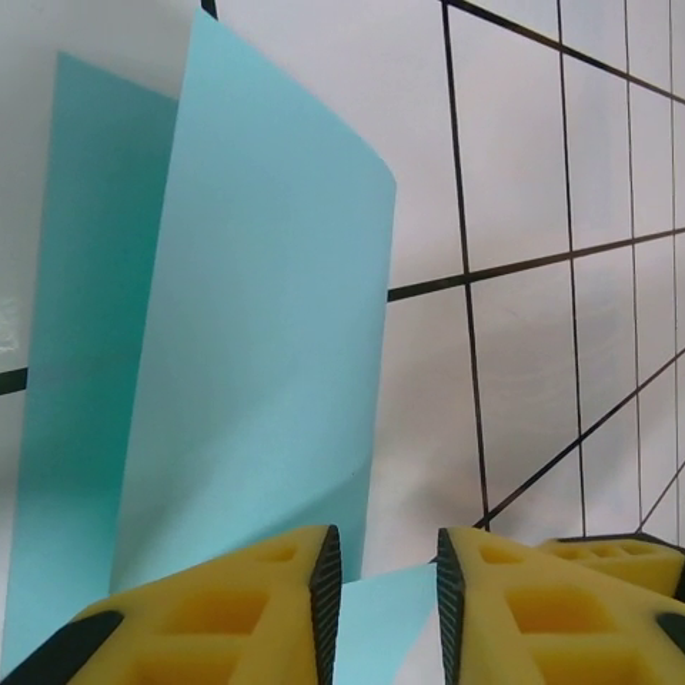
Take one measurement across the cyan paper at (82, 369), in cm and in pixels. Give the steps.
Physical span ≈ 2.0 cm
Opposite edges: (29, 363), (135, 375)
Span in the image = √((135 - 29)² + (375 - 363)²) = 107 px
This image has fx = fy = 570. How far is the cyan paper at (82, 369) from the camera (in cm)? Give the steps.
Depth = focal length · physical span / span in the image = 570 · 2.0 / 107 = 10.7 cm
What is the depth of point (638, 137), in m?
0.36
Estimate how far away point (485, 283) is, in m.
0.23
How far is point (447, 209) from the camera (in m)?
0.20
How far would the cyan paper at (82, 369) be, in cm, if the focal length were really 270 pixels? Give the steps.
Depth = focal length · physical span / span in the image = 270 · 2.0 / 107 = 5.0 cm
